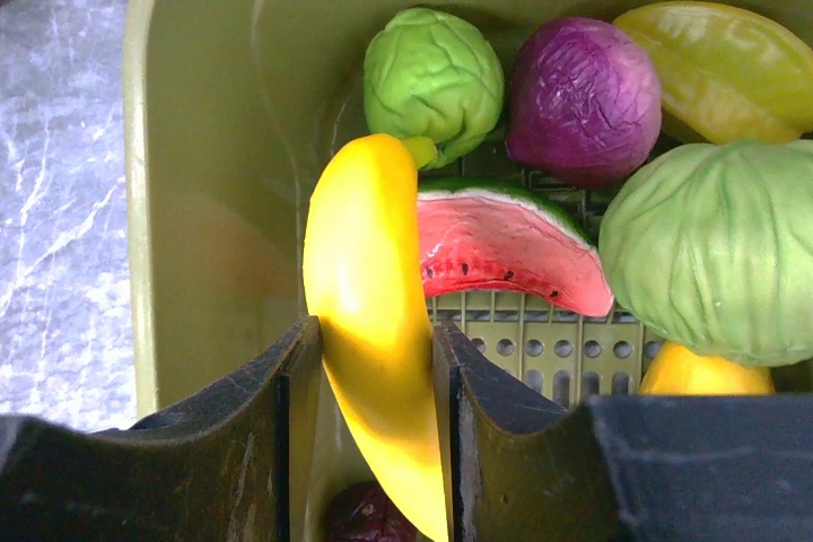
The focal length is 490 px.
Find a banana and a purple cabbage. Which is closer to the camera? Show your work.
Banana: pixel (368, 282), depth ≈ 13.9 cm
Purple cabbage: pixel (583, 96), depth ≈ 19.3 cm
Comparison: 13.9 < 19.3
Answer: banana
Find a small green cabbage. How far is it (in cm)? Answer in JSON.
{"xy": [434, 79], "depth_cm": 20.1}
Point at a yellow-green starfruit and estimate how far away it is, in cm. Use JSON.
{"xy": [730, 68], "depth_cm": 20.2}
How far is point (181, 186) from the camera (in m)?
0.152
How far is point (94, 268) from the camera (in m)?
0.328
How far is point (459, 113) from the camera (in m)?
0.206
